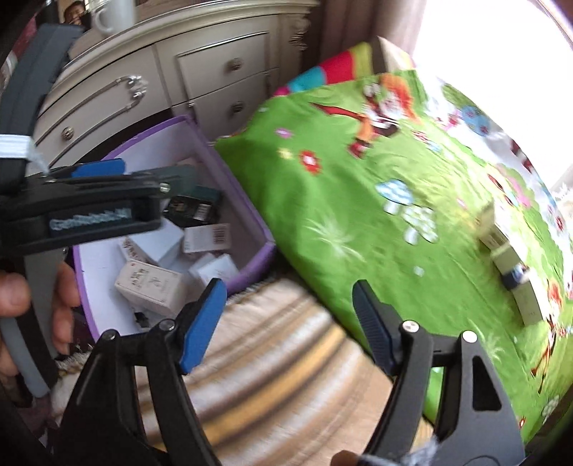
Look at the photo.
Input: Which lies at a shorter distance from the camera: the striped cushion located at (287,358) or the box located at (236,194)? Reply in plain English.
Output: That's the striped cushion.
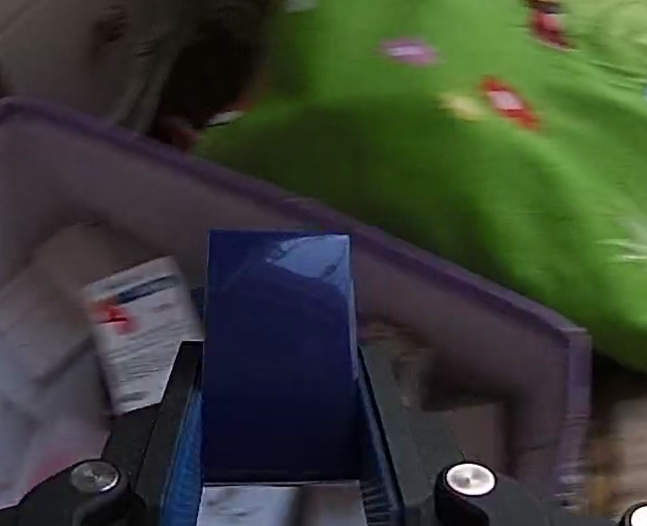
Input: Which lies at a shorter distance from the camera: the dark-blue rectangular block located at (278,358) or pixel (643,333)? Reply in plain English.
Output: That's the dark-blue rectangular block located at (278,358).
